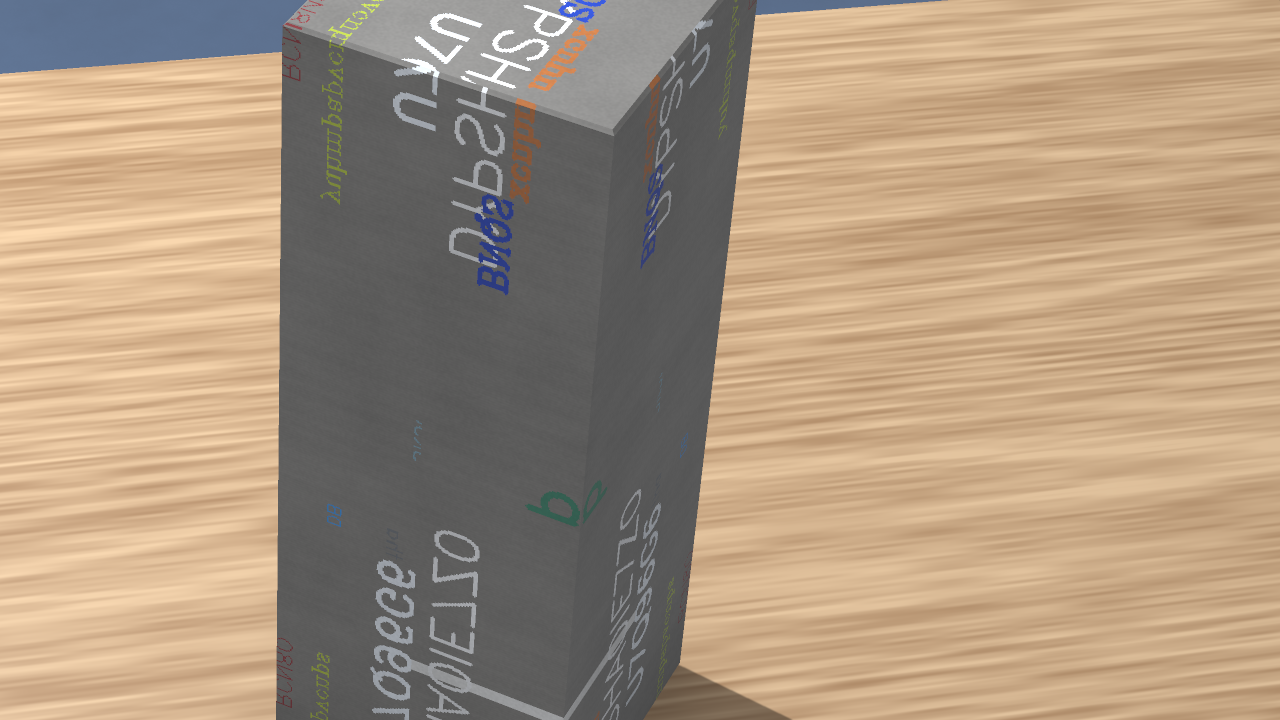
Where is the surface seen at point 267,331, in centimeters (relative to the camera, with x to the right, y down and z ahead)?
(-9.9, -0.8, 91.2)

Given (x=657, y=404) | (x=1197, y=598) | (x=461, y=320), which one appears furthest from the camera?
(x=1197, y=598)

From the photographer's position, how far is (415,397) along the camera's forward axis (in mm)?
709

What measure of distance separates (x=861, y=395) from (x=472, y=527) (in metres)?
0.211

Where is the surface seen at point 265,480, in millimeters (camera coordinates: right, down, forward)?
(-95, 30, 868)

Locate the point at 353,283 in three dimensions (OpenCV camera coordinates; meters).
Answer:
(-0.058, -0.015, 0.697)

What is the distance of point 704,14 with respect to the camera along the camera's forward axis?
0.677m

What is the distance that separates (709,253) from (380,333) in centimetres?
7.7

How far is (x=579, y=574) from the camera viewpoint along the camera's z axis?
2.367 ft

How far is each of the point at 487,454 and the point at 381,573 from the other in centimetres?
5.1

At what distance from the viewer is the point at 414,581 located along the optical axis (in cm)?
74.2

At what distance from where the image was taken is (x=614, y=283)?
2.219 feet

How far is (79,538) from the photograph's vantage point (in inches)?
33.36

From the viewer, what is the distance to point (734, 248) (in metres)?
0.954

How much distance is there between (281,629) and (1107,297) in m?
0.287

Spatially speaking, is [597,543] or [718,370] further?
[718,370]

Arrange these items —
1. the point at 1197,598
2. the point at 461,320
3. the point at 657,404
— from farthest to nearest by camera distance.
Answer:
the point at 1197,598 > the point at 657,404 > the point at 461,320

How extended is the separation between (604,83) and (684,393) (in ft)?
0.374

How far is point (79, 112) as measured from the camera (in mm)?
980

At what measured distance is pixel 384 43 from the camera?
661 mm

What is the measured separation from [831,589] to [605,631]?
4.42 inches

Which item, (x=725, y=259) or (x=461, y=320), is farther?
(x=725, y=259)

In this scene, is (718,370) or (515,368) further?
(718,370)
